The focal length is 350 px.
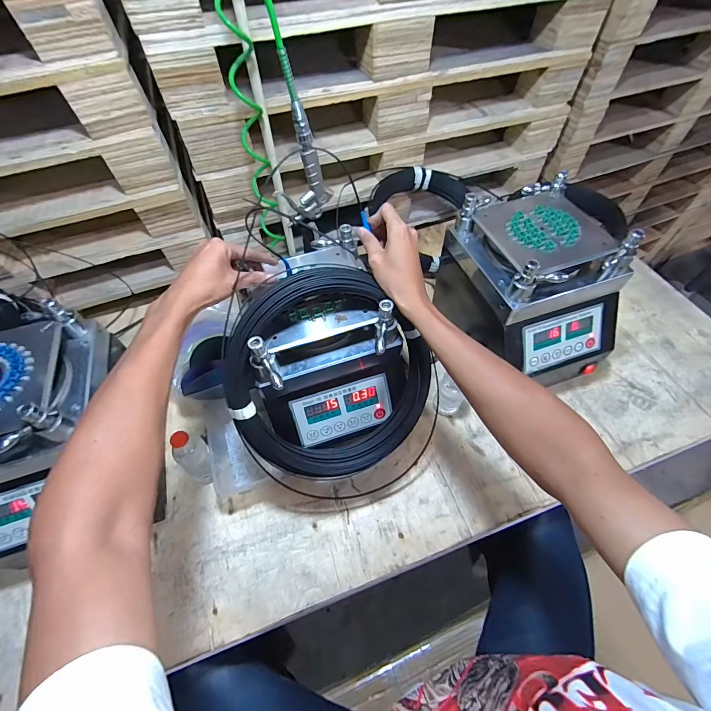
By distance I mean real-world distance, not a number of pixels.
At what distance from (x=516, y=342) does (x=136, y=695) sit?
1.912 feet

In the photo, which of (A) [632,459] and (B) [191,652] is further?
(A) [632,459]

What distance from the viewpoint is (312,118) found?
100.2 centimetres

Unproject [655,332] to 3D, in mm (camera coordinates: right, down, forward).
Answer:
(660, -50, 764)

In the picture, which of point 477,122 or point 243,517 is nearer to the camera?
point 243,517

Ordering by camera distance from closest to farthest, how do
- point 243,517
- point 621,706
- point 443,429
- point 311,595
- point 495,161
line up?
point 621,706, point 311,595, point 243,517, point 443,429, point 495,161

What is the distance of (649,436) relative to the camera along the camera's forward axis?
64.0 cm

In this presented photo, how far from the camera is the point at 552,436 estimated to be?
0.340m

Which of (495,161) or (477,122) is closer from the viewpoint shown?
(477,122)

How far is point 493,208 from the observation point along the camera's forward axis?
621 mm

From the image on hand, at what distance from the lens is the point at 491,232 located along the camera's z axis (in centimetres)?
56.8

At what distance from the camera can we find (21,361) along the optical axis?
0.460m

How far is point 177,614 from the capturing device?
524 mm

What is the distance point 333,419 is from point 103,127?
72.3cm

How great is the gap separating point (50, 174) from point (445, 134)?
972 mm

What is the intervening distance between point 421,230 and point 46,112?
2.875 ft

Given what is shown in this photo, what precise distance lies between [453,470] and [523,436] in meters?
0.298

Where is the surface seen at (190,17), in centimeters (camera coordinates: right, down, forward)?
(-28.9, -59.1, 60.7)

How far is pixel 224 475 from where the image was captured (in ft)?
2.077

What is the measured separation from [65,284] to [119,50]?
67.2cm

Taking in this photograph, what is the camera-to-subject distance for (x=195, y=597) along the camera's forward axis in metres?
0.537

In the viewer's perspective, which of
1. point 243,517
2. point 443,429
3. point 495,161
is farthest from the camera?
point 495,161

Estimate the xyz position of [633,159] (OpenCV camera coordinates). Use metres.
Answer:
(0.991, -0.698, 1.238)
